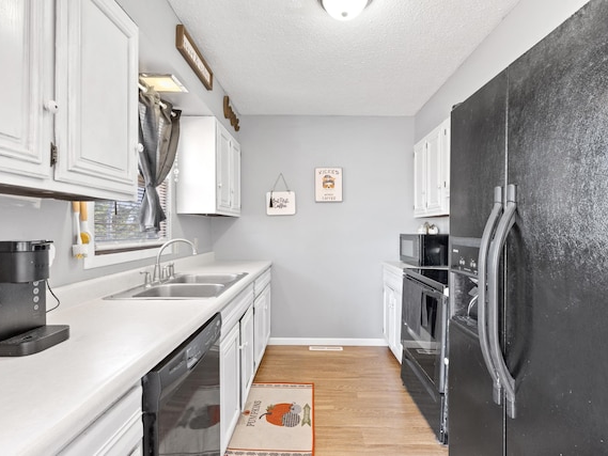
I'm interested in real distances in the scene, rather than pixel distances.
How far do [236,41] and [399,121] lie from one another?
84.4 inches

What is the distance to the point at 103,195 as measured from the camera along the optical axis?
1343mm

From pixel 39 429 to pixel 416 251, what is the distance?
3077 millimetres

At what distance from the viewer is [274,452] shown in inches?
83.0

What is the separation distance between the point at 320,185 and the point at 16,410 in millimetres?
3504

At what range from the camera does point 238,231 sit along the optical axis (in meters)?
4.06

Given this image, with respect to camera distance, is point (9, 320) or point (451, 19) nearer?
point (9, 320)

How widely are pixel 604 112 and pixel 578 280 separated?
37 cm

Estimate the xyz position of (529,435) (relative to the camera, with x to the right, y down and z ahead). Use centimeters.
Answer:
(62, 57, 101)

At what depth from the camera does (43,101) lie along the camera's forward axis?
3.33 ft

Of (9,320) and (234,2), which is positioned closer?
(9,320)

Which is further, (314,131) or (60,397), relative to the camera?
(314,131)

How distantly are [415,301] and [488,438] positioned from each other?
1.47m

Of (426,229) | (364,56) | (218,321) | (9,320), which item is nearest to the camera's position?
(9,320)

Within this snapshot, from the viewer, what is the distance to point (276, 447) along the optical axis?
2146 millimetres

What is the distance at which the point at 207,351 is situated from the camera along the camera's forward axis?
1534mm

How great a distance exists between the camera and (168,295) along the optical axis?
2283 millimetres

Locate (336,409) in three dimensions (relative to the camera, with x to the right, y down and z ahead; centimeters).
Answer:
(22, 126, 258)

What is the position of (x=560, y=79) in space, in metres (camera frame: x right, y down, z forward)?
(0.63, -0.36, 0.90)

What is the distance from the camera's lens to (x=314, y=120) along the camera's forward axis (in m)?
4.05

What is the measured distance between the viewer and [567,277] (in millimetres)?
864

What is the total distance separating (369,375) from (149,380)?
8.20 feet

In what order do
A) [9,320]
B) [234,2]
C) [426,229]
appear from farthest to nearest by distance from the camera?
[426,229], [234,2], [9,320]
